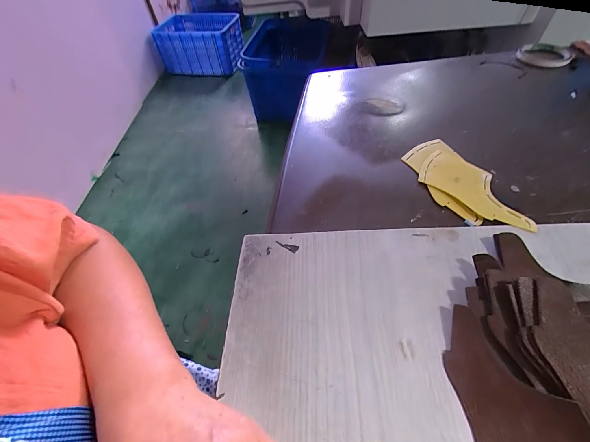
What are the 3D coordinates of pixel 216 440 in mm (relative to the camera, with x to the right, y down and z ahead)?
(-46, 129, 166)

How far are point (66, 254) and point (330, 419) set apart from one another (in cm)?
27.4

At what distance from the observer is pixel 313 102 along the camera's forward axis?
2.305 feet

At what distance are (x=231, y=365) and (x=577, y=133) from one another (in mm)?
551

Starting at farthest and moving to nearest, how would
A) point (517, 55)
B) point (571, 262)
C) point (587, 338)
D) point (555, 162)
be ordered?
point (517, 55)
point (555, 162)
point (571, 262)
point (587, 338)

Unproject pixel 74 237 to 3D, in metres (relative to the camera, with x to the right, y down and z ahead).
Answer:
(-0.216, 0.016, 0.275)

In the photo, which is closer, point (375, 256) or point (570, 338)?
point (570, 338)

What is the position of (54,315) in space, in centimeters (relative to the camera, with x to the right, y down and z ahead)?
(-20.1, 7.9, 23.5)

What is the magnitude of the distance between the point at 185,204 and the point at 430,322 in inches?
62.64

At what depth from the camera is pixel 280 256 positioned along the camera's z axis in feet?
0.970

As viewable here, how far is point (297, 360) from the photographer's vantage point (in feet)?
0.731

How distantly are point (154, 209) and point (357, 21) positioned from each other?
149.9cm

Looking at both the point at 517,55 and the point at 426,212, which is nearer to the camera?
the point at 426,212

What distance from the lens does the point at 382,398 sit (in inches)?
8.29

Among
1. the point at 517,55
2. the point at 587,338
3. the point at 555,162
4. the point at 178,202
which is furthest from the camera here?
the point at 178,202

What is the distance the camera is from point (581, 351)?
191 mm

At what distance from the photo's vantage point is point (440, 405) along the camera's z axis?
20.6 cm

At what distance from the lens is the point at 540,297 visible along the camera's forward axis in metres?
0.211

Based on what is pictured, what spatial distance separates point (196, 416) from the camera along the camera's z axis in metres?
0.180

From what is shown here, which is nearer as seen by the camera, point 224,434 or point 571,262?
point 224,434

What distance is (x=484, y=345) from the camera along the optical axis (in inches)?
8.62

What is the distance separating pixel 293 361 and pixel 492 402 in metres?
0.143

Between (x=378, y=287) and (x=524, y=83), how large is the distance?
528 mm
